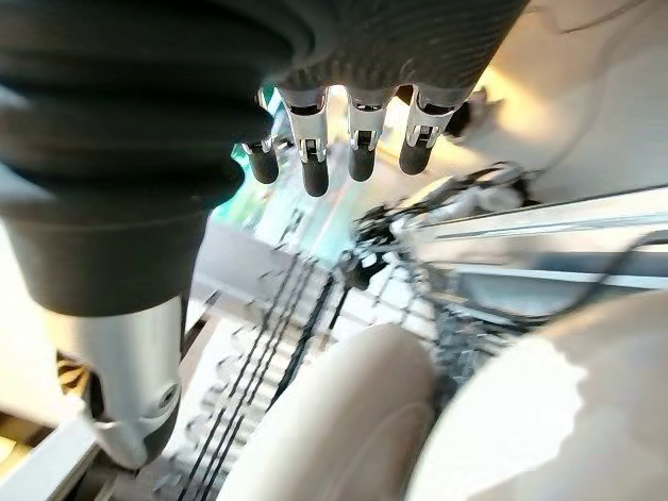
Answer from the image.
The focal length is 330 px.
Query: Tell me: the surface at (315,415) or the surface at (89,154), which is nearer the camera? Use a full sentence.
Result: In the depth comparison of the surface at (315,415) and the surface at (89,154), the closer one is the surface at (89,154).
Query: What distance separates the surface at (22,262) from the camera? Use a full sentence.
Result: The camera is separated from the surface at (22,262) by 2.6 inches.
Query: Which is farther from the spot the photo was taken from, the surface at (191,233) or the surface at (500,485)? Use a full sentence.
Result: Between the surface at (191,233) and the surface at (500,485), the greater distance from the camera belongs to the surface at (500,485).
